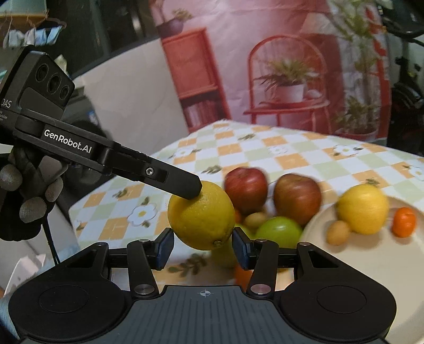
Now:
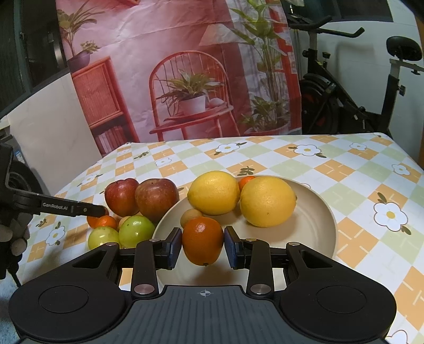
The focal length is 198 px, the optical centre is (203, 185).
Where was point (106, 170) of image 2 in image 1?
[205, 146]
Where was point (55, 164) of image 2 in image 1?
[131, 130]
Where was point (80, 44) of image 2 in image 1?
[171, 11]
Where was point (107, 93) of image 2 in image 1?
[202, 65]
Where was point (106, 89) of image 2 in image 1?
[200, 60]
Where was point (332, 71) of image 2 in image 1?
[420, 86]
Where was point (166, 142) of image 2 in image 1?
[272, 128]
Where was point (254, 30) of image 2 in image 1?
[352, 26]
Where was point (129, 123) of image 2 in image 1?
[223, 100]
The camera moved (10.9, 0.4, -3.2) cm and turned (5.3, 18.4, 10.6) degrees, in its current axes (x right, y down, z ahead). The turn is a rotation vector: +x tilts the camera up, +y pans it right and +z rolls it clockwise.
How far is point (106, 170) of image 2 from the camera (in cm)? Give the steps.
Match in image 1: (205, 146)
Lens distortion: too large to triangulate
Depth by eye: about 53.2 cm
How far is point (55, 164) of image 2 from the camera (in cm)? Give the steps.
Match in image 1: (131, 130)
Lens distortion: too large to triangulate
Depth by eye: about 108.0 cm
